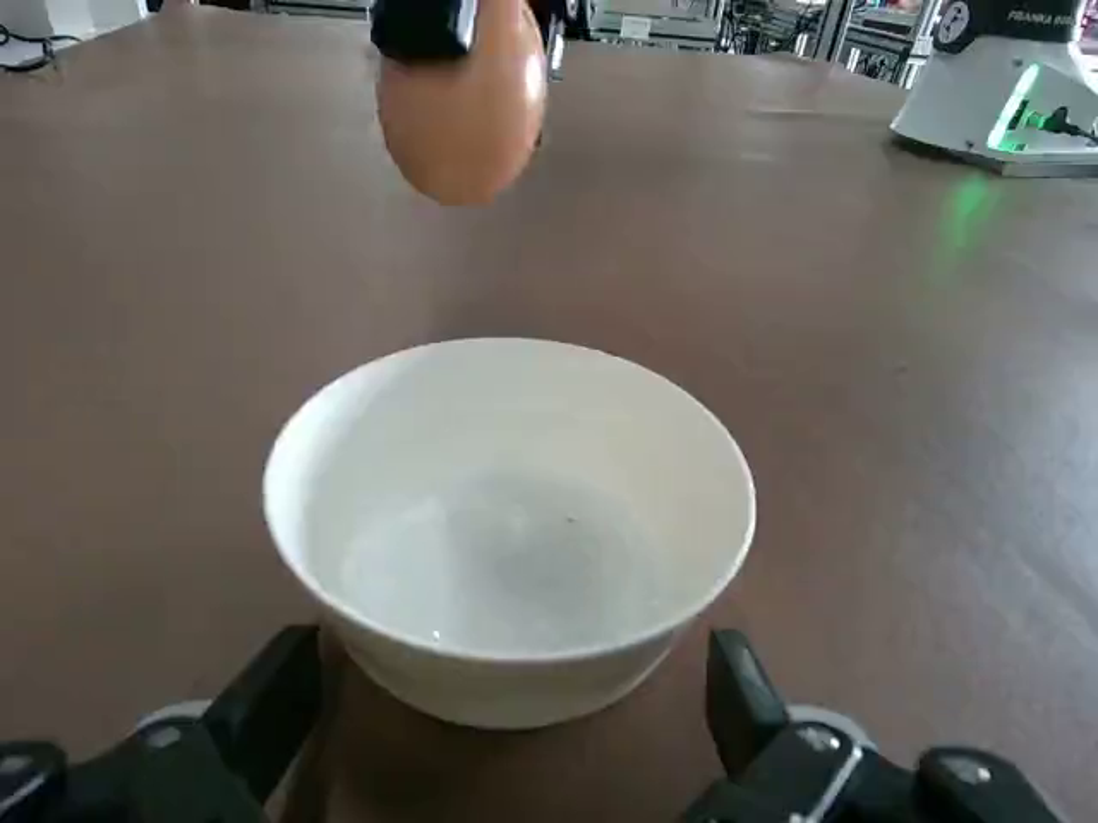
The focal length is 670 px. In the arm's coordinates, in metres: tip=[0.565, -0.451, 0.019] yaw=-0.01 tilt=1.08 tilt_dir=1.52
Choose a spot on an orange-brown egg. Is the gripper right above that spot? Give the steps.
Orange-brown egg: pixel (464, 103)
Spot straight below the gripper: (515, 665)
Error right in the image: about -0.025 m
Error up in the image: about 0.103 m
Image right, in the arm's axes = (cos(yaw), sin(yaw)) = (cos(-0.01), sin(-0.01)) = (1.000, -0.010)
Image up, in the arm's axes = (-sin(yaw), cos(yaw)) = (0.010, 1.000)
Move = error right * image right + error up * image up = -0.025 * (1.000, -0.010) + 0.103 * (0.010, 1.000) = (-0.024, 0.103) m
Goal = tip + move = (0.565, -0.451) + (-0.024, 0.103) = (0.541, -0.348) m
Length of the move = sqrt((-0.024)^2 + 0.103^2) = 0.106 m
Lined up (within 0.02 m)? 0.106 >= 0.02, so no
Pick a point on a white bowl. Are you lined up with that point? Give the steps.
White bowl: pixel (510, 523)
Spot straight below the gripper: (515, 665)
Error right in the image: about -0.004 m
Error up in the image: about 0.043 m
Image right, in the arm's axes = (cos(yaw), sin(yaw)) = (cos(-0.01), sin(-0.01)) = (1.000, -0.010)
Image up, in the arm's axes = (-sin(yaw), cos(yaw)) = (0.010, 1.000)
Move = error right * image right + error up * image up = -0.004 * (1.000, -0.010) + 0.043 * (0.010, 1.000) = (-0.004, 0.043) m
Goal = tip + move = (0.565, -0.451) + (-0.004, 0.043) = (0.561, -0.408) m
Length of the move = sqrt((-0.004)^2 + 0.043^2) = 0.043 m
Lined up (within 0.02 m)? 0.043 >= 0.02, so no
